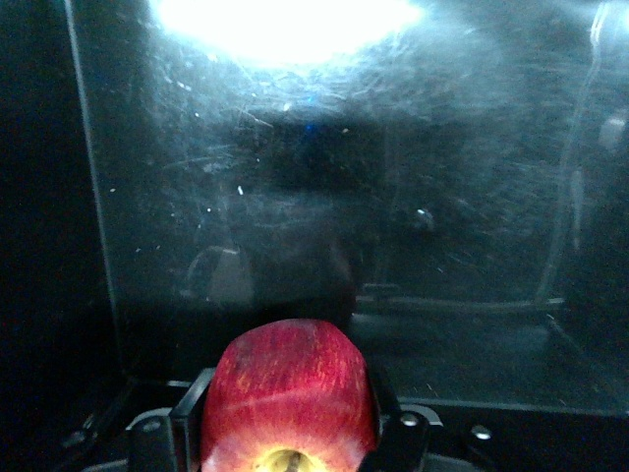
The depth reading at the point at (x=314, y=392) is 12 centimetres.
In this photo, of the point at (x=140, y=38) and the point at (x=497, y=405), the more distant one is the point at (x=497, y=405).
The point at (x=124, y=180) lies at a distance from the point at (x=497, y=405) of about 23 centimetres.
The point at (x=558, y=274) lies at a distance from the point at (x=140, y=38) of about 21 centimetres.
